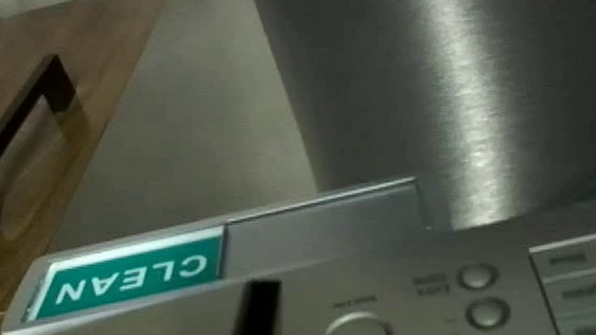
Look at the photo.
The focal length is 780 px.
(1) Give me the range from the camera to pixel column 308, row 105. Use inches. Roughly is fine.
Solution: 16
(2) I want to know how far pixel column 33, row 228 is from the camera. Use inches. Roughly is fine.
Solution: 17
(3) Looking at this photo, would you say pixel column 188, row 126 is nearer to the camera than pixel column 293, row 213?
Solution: no
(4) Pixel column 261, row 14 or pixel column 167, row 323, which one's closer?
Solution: pixel column 167, row 323
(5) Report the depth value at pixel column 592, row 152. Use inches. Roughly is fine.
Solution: 12
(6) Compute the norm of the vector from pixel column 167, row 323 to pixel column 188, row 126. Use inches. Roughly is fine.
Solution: 7
